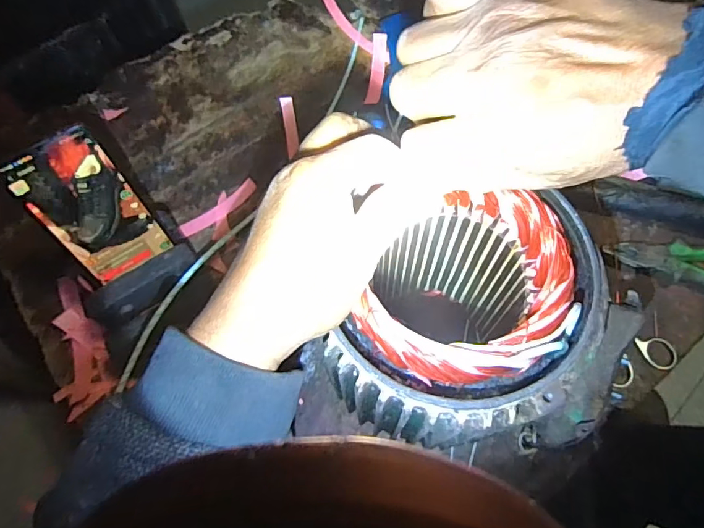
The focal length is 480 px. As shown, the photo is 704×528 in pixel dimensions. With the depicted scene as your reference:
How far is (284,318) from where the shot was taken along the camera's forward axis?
23.9 centimetres

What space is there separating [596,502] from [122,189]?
0.966 m

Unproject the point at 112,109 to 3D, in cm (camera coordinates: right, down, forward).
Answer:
(-31.2, -20.4, 64.8)

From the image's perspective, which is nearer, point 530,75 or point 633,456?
point 530,75

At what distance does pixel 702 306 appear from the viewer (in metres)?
0.484

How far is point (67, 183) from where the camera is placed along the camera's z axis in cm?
40.9

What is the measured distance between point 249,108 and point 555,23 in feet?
1.675

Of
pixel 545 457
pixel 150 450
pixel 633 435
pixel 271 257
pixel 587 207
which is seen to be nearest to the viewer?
pixel 150 450

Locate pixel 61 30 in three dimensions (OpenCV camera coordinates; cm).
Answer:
(-59.2, -48.1, 101.0)

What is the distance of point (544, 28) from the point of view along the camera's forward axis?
0.192 m

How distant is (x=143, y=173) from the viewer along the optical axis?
1.982ft

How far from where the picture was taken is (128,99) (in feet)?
2.155

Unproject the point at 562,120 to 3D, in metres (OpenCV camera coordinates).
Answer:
(0.091, -0.062, 0.199)

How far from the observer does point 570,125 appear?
19.9 cm

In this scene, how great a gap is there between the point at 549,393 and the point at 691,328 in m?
0.329

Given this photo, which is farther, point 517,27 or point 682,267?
point 682,267

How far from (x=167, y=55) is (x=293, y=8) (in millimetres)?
197

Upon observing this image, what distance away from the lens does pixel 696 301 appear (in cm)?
48.7

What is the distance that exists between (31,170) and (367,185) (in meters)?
0.293

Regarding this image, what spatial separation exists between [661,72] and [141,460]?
0.866ft

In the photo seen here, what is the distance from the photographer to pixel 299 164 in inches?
9.82

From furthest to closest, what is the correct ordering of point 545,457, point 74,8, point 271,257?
point 74,8 → point 545,457 → point 271,257

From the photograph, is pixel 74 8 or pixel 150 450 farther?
pixel 74 8
